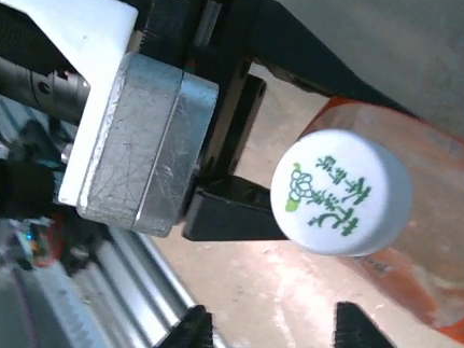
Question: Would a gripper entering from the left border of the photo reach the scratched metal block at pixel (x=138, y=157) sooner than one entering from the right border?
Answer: Yes

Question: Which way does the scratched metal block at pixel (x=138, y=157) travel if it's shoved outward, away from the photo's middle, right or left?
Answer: Left

